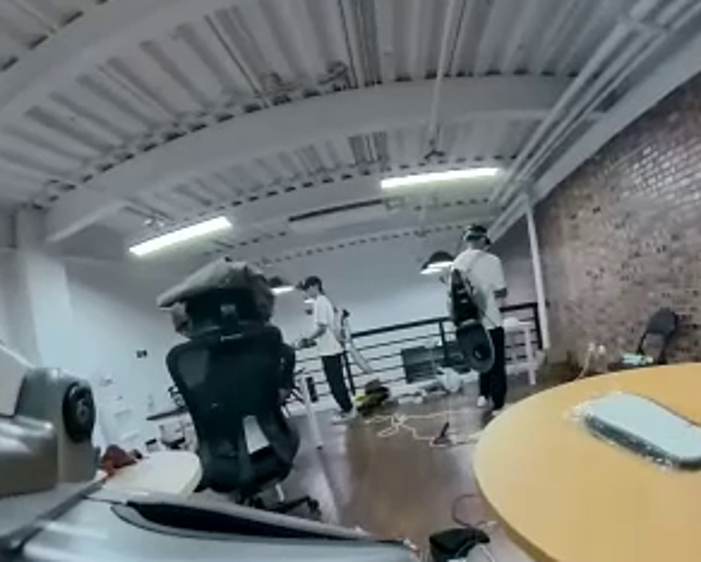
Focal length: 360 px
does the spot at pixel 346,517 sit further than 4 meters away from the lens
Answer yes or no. no
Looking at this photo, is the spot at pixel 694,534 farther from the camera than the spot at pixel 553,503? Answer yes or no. no
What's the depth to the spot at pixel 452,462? 2.2 meters
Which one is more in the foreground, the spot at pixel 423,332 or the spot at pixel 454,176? the spot at pixel 454,176
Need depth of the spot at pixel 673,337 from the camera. 2.1 meters
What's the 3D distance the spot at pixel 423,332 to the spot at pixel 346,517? 3.5 meters
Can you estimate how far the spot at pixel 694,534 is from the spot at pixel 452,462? 2.3 meters
